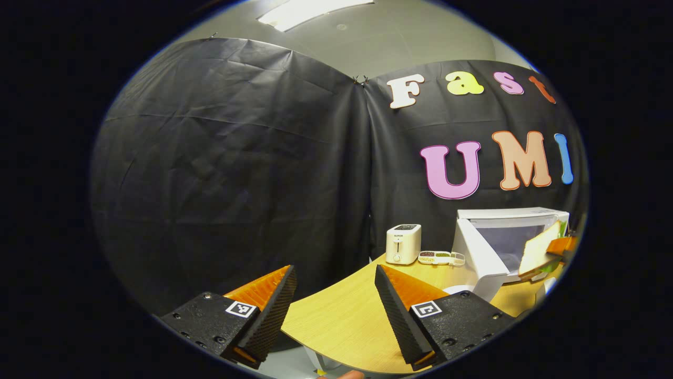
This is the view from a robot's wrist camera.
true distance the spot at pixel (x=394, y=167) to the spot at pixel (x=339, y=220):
0.449 m
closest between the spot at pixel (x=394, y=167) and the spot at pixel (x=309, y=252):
the spot at pixel (x=309, y=252)
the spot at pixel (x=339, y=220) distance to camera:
0.742 m
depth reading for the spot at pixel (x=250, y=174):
0.485 m
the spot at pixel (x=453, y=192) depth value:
0.649 m
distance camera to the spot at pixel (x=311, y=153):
0.654 m
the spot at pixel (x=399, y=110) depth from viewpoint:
0.848 m
